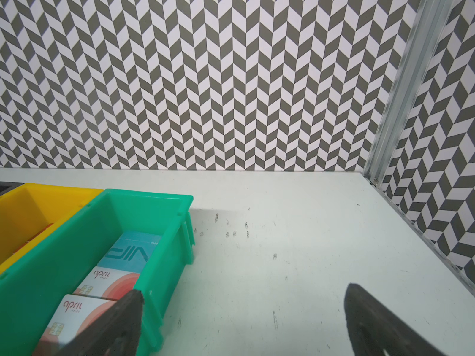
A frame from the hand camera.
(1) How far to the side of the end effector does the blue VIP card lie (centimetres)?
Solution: 12.7 centimeters left.
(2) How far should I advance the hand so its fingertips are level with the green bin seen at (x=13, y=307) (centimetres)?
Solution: 4.0 centimeters.
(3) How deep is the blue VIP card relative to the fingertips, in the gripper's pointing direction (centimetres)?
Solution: 12.9 centimeters.
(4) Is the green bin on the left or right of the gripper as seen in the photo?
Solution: Left.
